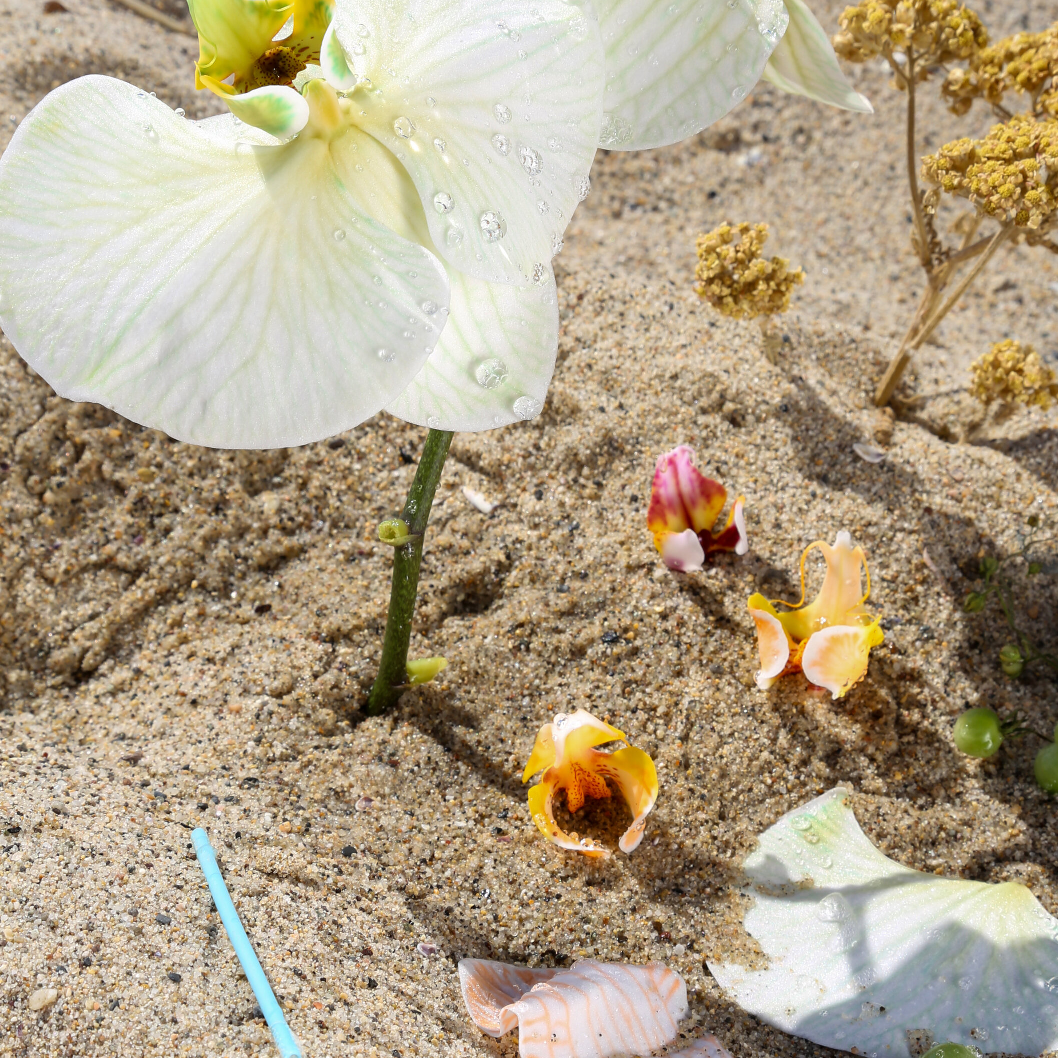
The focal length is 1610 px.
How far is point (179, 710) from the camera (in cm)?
28.9
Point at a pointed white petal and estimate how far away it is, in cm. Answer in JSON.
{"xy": [911, 952], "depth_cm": 27.2}
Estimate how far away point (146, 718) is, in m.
0.288
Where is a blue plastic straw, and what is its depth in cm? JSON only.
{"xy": [245, 952], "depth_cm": 24.4}
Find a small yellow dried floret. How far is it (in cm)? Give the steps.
Location: (909, 27)
Edge pixels: (839, 24), (985, 29)
Size in pixels = √((985 − 839)² + (29 − 24)²) = 146 px
Physical size ≈ 2.7 cm
Depth = focal length × physical size ÷ size in pixels = 1610 × 2.7 ÷ 146 = 29.8 cm
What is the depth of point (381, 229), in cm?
19.2
